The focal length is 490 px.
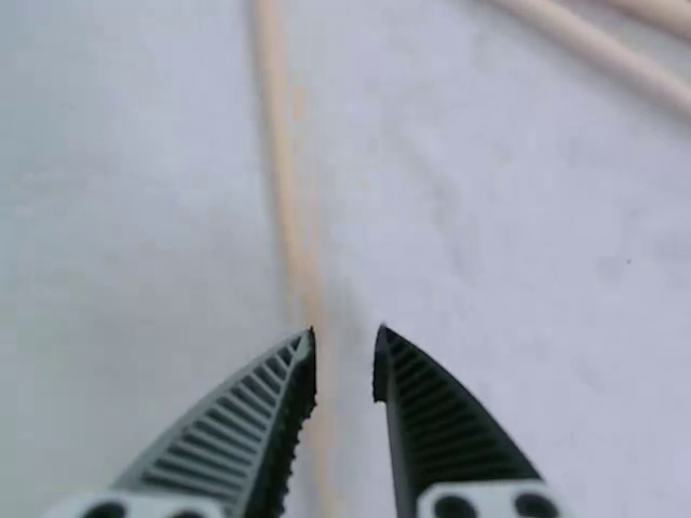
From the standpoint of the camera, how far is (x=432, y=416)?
0.326 ft

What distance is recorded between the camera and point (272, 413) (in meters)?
0.100

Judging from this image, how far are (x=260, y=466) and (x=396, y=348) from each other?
0.152ft

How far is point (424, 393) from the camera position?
0.348ft

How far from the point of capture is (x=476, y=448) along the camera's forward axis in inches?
3.57

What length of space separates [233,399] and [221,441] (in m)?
0.011

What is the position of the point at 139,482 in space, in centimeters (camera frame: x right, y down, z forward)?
(-3.3, 3.8, 8.2)

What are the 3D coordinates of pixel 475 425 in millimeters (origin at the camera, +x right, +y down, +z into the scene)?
(27, 33, 95)

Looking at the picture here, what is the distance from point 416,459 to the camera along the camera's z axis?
9.0 cm

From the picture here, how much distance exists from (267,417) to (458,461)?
38mm

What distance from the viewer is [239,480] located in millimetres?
84

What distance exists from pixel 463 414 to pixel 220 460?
0.048 meters

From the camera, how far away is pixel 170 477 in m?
0.083

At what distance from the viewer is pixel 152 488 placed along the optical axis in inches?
3.20

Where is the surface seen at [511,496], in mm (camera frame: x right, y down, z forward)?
(27, 38, 76)

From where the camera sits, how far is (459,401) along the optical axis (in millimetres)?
102
